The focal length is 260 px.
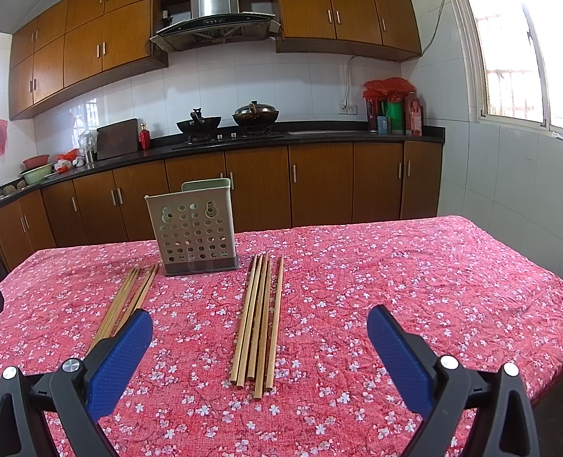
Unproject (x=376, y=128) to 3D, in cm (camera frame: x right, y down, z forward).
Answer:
(77.6, -79.9, 187.5)

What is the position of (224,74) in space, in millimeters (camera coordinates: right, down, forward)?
(-423, -1221, 1750)

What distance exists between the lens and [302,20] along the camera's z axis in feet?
4.387

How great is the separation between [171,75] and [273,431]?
7.380ft

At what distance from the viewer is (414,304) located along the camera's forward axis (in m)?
0.310

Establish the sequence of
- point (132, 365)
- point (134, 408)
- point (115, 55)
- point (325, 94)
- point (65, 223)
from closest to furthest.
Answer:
1. point (132, 365)
2. point (134, 408)
3. point (115, 55)
4. point (65, 223)
5. point (325, 94)

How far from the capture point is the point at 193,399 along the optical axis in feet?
0.643

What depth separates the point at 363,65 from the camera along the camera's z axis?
1.817m

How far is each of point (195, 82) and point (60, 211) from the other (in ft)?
4.789

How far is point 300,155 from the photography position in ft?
4.951

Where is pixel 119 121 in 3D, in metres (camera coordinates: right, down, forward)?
(-1.362, -0.935, 1.760)

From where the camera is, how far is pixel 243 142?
1468mm

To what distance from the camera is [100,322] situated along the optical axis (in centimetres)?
28.3

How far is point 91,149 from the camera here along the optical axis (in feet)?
5.632

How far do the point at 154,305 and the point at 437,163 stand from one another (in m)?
1.936

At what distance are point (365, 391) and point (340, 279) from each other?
0.198 metres

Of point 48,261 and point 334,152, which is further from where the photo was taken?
point 334,152

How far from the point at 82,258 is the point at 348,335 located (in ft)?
1.840

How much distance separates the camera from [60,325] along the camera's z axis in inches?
10.20

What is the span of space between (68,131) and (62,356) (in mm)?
2517

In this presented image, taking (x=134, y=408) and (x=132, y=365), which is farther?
(x=134, y=408)

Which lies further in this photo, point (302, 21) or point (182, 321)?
point (302, 21)

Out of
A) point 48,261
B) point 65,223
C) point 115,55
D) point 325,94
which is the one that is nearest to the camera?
point 48,261
